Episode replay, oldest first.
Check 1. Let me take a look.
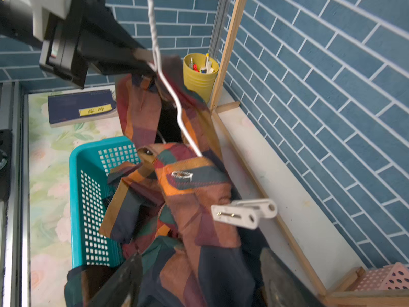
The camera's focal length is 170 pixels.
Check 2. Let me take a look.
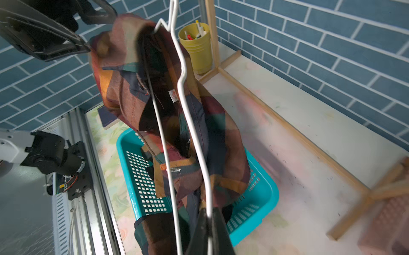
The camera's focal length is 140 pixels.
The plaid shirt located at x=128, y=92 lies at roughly 20.1cm from the camera.
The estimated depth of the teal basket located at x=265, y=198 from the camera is 28.9cm.
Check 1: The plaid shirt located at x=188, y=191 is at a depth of 16.6cm.
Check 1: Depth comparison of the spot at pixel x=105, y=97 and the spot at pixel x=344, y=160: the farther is the spot at pixel x=105, y=97.
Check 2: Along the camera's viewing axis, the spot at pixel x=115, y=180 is 45.3cm out.
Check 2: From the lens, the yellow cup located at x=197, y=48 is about 52.4cm away.
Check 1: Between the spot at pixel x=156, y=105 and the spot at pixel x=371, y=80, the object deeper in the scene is the spot at pixel x=371, y=80.
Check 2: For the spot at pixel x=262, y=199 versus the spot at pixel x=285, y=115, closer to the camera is the spot at pixel x=262, y=199.
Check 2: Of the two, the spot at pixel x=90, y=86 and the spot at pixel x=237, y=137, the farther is the spot at pixel x=90, y=86.
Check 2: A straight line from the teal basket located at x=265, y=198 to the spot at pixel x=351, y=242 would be 20.9cm long.
